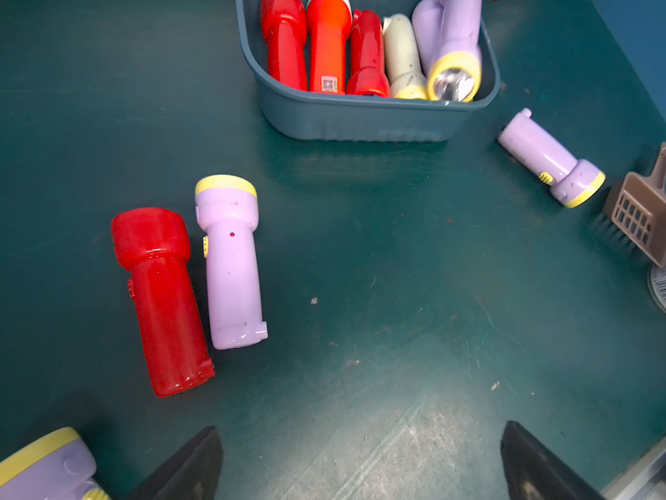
How far laterally do the gripper fingers have to travel to be aligned with the red flashlight at (149, 231)?
[A] right by 0.142m
[B] left by 0.142m
Answer: B
How far laterally do the gripper fingers have to travel to be aligned with the brown scoop?
[A] left by 0.347m
[B] right by 0.347m
Answer: B
In gripper-forward terms, how far away is the red flashlight at (149, 231) from the tips?
[A] 0.489m
[B] 0.235m
[C] 1.021m
[D] 0.113m
Answer: D
How much do I need to move up or down, in my own frame, to center the gripper on the red flashlight at (149, 231)?
Answer: up by 0.019m
What is the forward (approach-axis) distance from the jaw tips to the brown scoop?
[A] 0.071m
[B] 0.275m
[C] 0.036m
[D] 0.140m
Answer: B
